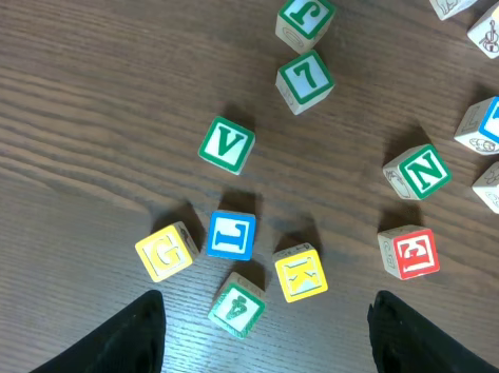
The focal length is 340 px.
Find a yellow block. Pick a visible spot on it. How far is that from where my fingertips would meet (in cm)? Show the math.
Where the fingertips would meet: at (261, 311), depth ≈ 9.5 cm
Yellow block: at (299, 268), depth ≈ 23.3 cm
Ahead = object depth − fingertip depth = 23.3 − 9.5 = 13.8 cm
Right of the fingertips ≈ 2.4 cm
Down from the fingertips ≈ 1.9 cm
Total distance = √(ahead² + right² + down²) = √(13.8² + 2.4² + 1.9²) = 14.1 cm
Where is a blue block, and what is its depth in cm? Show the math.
Pixel: (233, 224)
Edges: (228, 259), (234, 213)
Size in pixels = √((234 − 228)² + (259 − 213)²) = 46 px
Real size ≈ 3.1 cm
Distance from the camera = focal length × real size / size in pixels = 340 × 3.1 / 46 = 22.9 cm
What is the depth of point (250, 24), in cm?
26.5
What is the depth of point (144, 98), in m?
0.261
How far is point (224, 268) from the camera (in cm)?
26.2
